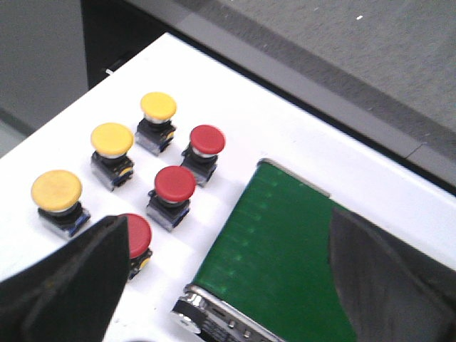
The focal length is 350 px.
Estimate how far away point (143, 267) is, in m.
0.342
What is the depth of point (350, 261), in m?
0.103
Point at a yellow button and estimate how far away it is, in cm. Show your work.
Position in the image: (58, 189)
Edge pixels: (56, 170), (56, 211)
Size in the image = 211 - 170 = 41 px
Physical size: about 3.6 cm
Distance = focal length * physical size / size in the image = 350 * 3.6 / 41 = 30.7 cm
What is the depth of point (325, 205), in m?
0.356
